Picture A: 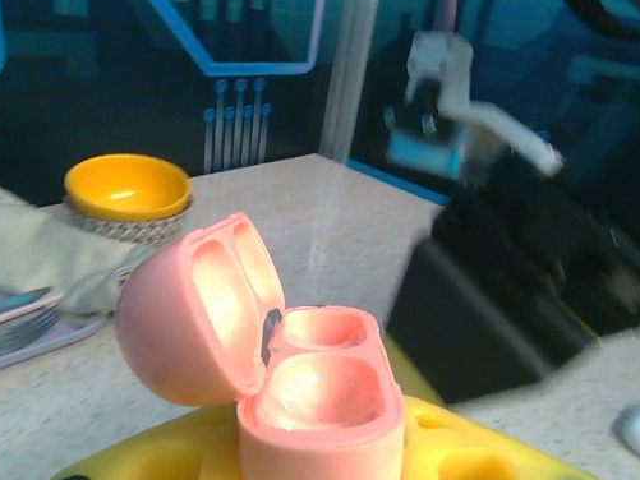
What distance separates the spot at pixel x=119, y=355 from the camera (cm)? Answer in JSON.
{"result_cm": 37.3}
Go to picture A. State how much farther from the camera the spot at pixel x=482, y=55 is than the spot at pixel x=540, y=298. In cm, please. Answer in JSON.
{"result_cm": 59.0}
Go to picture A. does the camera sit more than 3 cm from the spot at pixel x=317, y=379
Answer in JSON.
{"result": true}
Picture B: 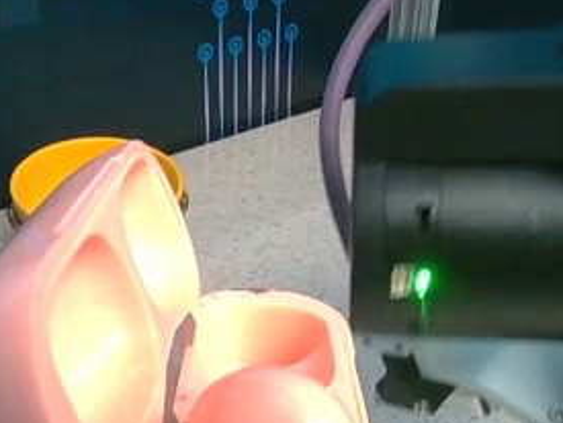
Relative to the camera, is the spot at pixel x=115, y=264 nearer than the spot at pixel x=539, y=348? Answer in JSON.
{"result": true}
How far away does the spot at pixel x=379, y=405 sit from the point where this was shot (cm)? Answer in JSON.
{"result_cm": 45.2}
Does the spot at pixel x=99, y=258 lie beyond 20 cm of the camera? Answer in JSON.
{"result": false}
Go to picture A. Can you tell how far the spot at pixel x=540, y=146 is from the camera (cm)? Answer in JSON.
{"result_cm": 18.3}
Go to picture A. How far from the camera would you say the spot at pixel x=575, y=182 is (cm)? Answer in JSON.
{"result_cm": 16.7}
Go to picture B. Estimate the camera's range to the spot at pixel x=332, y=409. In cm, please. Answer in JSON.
{"result_cm": 6.0}
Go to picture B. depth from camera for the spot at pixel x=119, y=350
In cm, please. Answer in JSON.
{"result_cm": 6.7}
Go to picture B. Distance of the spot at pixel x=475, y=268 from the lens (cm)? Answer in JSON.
{"result_cm": 16.9}
